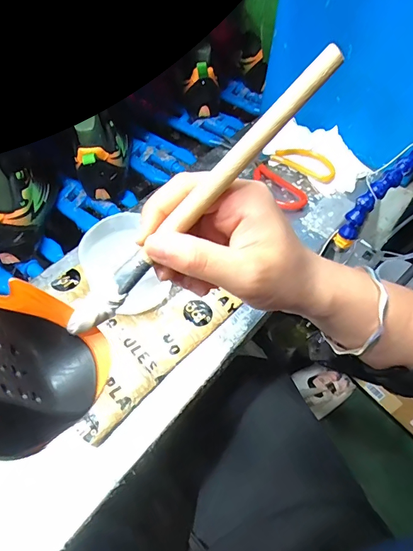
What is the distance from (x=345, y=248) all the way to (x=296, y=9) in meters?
0.35

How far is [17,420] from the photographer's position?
14.2 cm

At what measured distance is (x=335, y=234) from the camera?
547 millimetres

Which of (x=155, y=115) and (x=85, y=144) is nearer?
(x=85, y=144)

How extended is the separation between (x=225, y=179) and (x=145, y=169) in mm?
501

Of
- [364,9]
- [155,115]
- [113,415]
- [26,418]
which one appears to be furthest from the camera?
[155,115]

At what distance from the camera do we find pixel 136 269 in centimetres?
21.3

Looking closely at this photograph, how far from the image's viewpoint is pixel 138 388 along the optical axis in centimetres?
39.5

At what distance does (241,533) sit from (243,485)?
55mm

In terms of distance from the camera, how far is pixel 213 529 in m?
0.45

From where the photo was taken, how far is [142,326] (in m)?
0.44

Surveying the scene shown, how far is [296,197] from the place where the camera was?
59.1 cm

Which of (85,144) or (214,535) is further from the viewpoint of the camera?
(85,144)

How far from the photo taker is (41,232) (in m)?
0.53

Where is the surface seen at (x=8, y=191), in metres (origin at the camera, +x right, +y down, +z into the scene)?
(-0.242, -0.102, 0.487)

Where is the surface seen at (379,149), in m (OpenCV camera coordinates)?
(0.274, -0.198, 0.630)

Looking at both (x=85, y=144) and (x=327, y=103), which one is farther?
(x=327, y=103)

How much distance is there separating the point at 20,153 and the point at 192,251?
0.53 meters

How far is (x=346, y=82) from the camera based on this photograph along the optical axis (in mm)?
602

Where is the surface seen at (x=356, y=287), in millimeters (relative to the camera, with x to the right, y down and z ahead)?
(92, 8, 245)

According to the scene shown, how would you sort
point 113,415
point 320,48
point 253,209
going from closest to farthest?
1. point 253,209
2. point 113,415
3. point 320,48

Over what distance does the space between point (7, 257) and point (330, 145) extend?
1.737ft

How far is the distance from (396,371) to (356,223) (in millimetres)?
280
